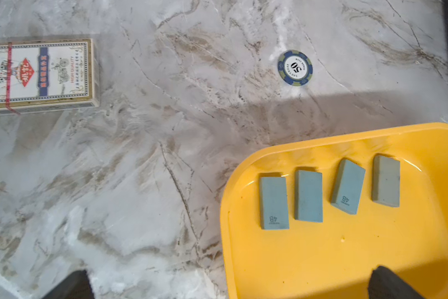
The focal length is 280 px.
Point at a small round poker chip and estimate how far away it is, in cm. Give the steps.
Pixel: (294, 65)
Edge pixels: (282, 55), (308, 81)
Size in pixels = √((308 - 282)² + (81 - 55)²) = 37 px
Actual size ≈ 3.9 cm
Depth = focal length × actual size / size in pixels = 280 × 3.9 / 37 = 29.5 cm
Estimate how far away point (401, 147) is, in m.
0.28
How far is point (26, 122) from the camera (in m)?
0.26
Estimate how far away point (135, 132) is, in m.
0.27
